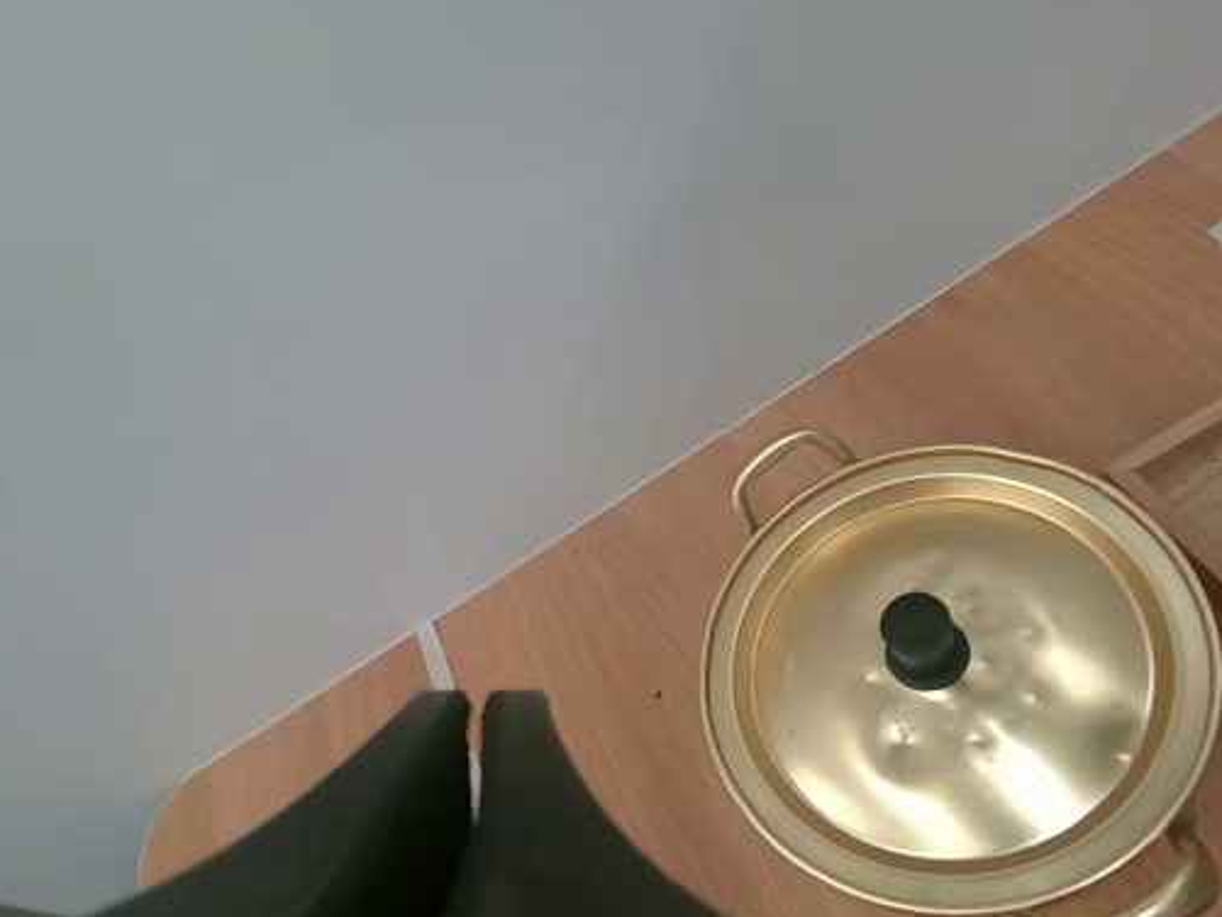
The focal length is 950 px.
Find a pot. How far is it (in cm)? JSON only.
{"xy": [1150, 818], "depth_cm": 26.9}
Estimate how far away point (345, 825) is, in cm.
7.9
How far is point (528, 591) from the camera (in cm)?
52.4
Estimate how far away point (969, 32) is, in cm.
40.1
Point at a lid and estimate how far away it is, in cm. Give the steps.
Pixel: (1013, 730)
Endpoints: (707, 638), (1213, 742)
Apparent size = √((1213 − 707)² + (742 − 638)²) = 517 px
Real size ≈ 16.6 cm
Distance from the camera = focal length × real size / apparent size = 950 × 16.6 / 517 = 30.5 cm
